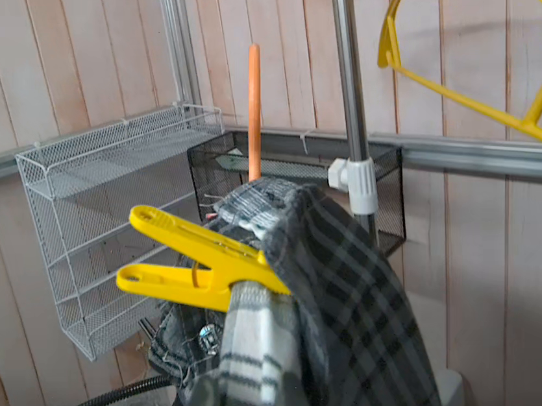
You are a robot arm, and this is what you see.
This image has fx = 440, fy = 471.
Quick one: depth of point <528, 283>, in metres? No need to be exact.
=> 0.60 metres
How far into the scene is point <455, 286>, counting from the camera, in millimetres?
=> 682 millimetres
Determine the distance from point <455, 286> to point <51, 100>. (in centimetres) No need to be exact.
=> 70 centimetres
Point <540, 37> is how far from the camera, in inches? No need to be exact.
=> 19 inches
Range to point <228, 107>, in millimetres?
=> 859 millimetres
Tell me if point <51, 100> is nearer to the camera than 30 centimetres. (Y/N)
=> N
